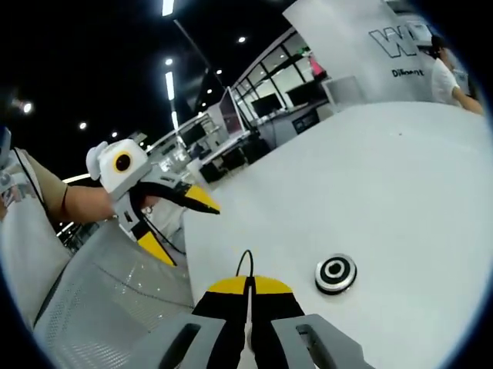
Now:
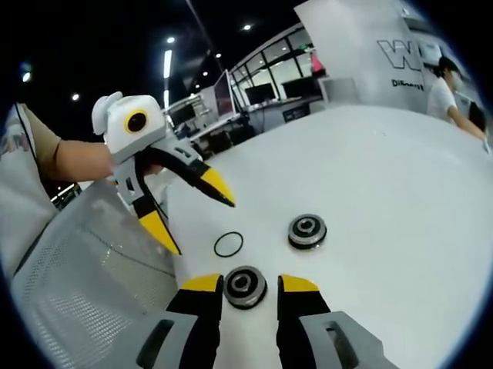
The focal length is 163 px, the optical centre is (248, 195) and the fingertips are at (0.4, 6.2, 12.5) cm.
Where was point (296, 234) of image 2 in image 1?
[324, 281]
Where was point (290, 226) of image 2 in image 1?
[316, 270]
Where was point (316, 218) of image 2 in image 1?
[344, 258]
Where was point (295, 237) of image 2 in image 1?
[324, 284]
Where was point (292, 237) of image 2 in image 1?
[320, 284]
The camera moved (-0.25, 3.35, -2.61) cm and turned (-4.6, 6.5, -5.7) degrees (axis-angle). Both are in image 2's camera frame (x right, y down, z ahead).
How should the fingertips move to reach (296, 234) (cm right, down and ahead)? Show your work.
In image 1: (324, 281)
Lens distortion: too large to triangulate
Depth ≈ 16.5 cm
Right of the camera ≈ 5.1 cm
Down from the camera ≈ 4.2 cm
Offset = (right, down, depth) − fingertips = (5.1, 4.2, 16.5) − (0.4, 6.2, 12.5) = (4.7, -2.0, 4.0) cm
Would the fingertips close on that exact spot? no
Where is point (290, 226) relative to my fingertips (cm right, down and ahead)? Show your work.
In image 1: (316, 270)
Lens distortion: too large to triangulate
Depth ≈ 17.7 cm
Right of the camera ≈ 4.8 cm
Down from the camera ≈ 3.5 cm
Offset = (right, down, depth) − fingertips = (4.8, 3.5, 17.7) − (0.4, 6.2, 12.5) = (4.4, -2.7, 5.2) cm
Would the fingertips close on that exact spot? no
